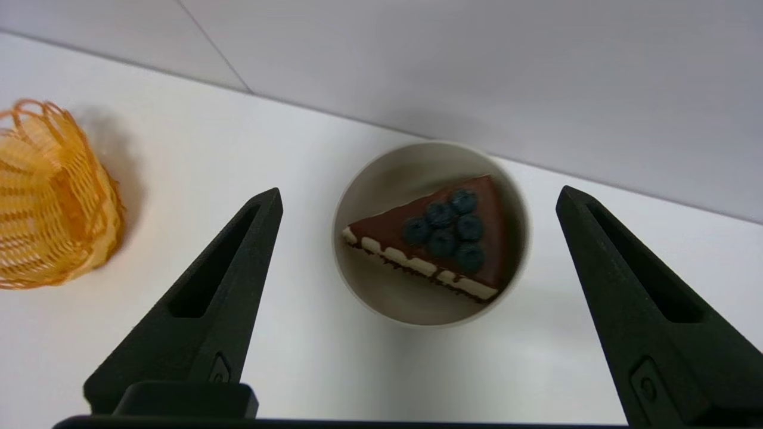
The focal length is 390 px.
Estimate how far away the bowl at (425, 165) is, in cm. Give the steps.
Real size ≈ 13.1 cm
Edges: (430, 141), (430, 326)
Size in the image = 326 − 141 = 185 px
Depth = focal length × real size / size in the image = 390 × 13.1 / 185 = 27.6 cm
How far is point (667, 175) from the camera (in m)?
0.258
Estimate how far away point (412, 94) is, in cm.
28.8
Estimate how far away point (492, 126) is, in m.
0.286
